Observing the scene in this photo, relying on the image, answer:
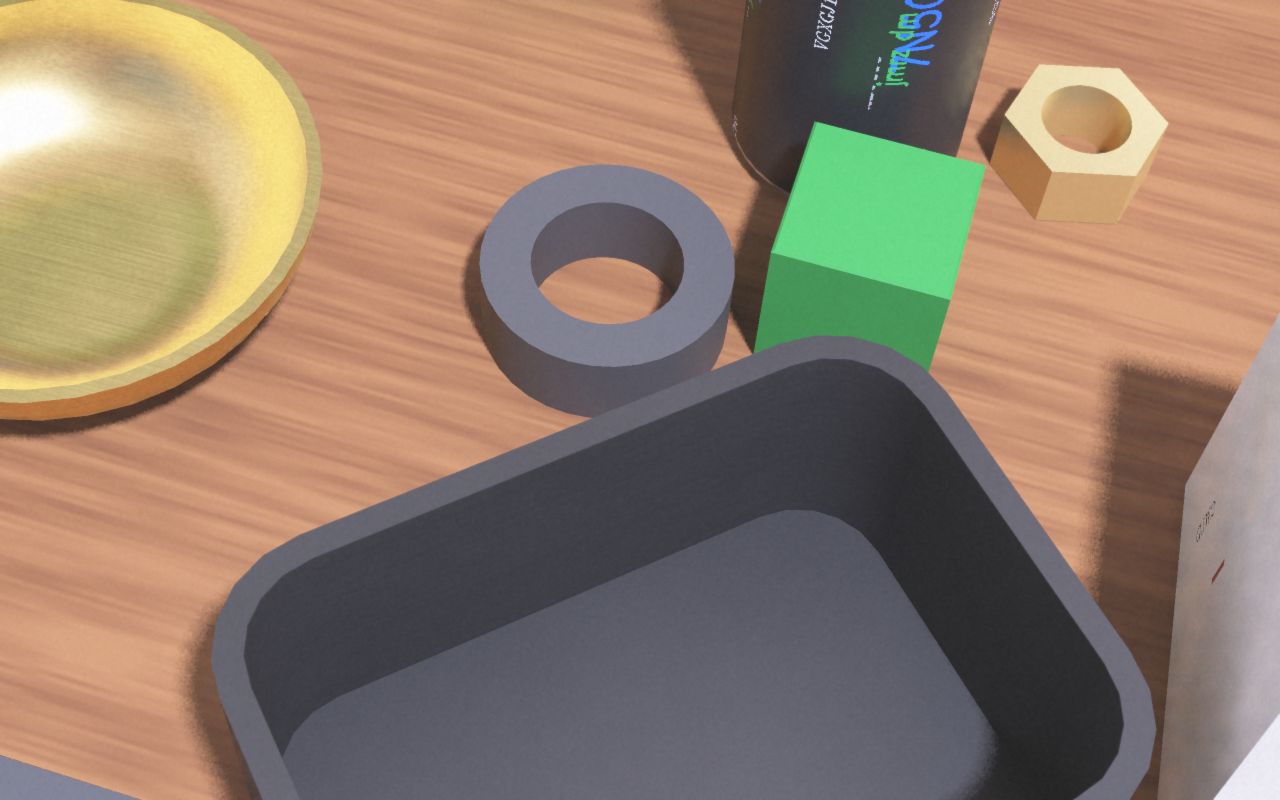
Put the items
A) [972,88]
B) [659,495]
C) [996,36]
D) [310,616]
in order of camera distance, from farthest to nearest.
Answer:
1. [996,36]
2. [972,88]
3. [659,495]
4. [310,616]

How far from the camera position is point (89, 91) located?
431 mm

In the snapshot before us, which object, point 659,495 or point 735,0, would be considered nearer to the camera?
point 659,495

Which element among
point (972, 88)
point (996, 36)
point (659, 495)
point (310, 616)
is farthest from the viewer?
point (996, 36)

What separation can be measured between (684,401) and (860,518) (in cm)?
6.2

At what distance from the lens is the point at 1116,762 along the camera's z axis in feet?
1.001

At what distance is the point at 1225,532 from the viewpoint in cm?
35.5

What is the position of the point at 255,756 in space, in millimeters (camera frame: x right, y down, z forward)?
(-59, 55, 298)

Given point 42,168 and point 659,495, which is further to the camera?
point 42,168

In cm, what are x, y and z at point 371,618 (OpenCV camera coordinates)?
(-4.8, 3.9, 34.4)

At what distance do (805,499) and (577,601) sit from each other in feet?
0.165

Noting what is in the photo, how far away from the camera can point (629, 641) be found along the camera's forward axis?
37.2 centimetres

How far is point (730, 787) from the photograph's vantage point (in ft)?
1.169

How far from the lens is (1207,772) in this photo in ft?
1.076

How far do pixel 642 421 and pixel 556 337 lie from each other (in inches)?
2.35

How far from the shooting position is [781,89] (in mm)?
411

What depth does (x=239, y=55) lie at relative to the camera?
0.417m

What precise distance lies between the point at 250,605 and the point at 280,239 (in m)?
0.115

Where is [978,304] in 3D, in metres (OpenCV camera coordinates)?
(0.074, -0.021, 0.425)

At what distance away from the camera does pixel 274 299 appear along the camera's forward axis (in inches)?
15.10

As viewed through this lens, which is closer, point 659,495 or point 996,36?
point 659,495

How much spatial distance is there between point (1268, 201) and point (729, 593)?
0.546 ft
